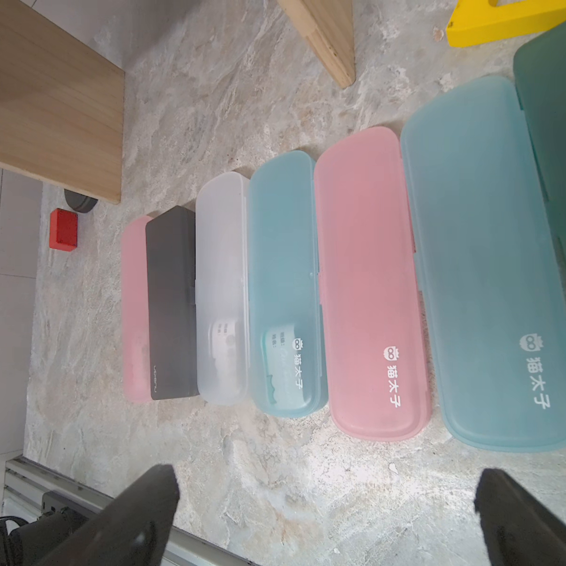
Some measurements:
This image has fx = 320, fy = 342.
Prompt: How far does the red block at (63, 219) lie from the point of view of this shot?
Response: 0.533 m

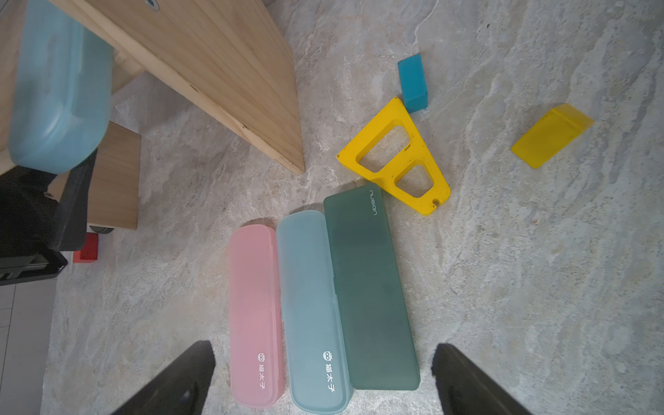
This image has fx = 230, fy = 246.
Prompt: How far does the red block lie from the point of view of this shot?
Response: 0.502 m

